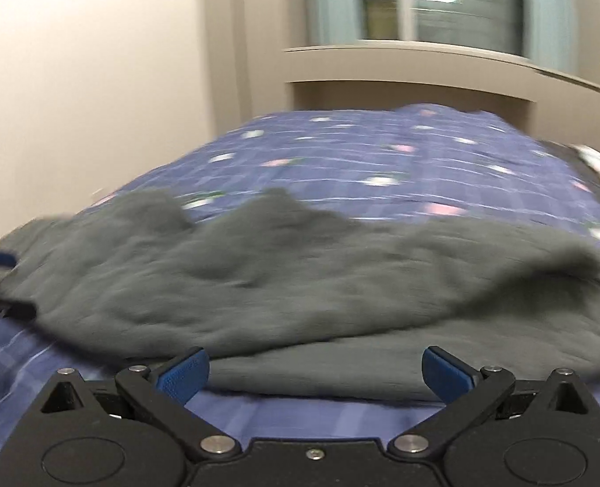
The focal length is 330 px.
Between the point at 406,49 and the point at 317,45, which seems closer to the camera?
the point at 406,49

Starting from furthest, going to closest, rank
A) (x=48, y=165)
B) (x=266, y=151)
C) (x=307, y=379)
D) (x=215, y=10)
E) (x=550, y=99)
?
(x=215, y=10)
(x=550, y=99)
(x=48, y=165)
(x=266, y=151)
(x=307, y=379)

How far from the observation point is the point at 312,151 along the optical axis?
2.347 ft

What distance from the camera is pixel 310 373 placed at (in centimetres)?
18.3

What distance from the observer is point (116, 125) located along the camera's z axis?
1.330 m

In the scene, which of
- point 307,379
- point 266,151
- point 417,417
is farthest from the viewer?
point 266,151

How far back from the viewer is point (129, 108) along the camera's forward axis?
137.9cm

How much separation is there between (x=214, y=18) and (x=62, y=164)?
126.1cm

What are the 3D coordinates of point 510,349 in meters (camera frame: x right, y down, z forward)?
(0.137, 0.067, 0.174)

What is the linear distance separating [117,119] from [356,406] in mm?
1632

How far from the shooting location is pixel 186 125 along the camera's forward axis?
1801 mm

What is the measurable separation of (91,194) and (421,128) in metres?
1.349

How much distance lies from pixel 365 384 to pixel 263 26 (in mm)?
1966

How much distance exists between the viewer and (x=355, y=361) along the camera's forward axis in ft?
0.619

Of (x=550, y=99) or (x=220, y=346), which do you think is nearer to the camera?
(x=220, y=346)

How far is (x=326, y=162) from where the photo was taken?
63.5cm

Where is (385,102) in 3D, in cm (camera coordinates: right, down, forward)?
(49.0, -83.8, 176.4)

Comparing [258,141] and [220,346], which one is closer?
[220,346]

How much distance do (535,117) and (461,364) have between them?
6.104 feet

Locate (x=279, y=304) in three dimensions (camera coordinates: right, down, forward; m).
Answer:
(-0.015, 0.046, 0.248)

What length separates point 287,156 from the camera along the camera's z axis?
2.267ft

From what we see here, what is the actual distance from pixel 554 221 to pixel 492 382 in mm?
414

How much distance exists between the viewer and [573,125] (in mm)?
1242
